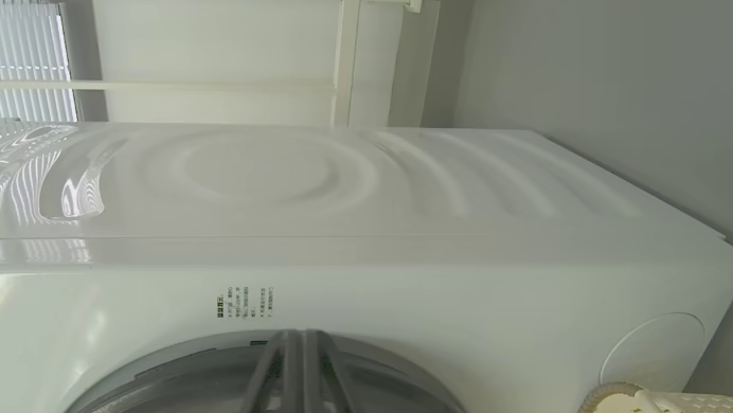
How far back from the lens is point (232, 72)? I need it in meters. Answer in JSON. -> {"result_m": 1.262}
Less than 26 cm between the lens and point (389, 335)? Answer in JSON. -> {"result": false}
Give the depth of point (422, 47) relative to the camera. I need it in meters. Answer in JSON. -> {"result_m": 1.219}
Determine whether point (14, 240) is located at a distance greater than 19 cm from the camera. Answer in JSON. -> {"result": true}
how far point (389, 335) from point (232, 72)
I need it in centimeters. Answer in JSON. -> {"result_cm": 98.2}
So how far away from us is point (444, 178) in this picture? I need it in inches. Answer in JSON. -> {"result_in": 25.0}
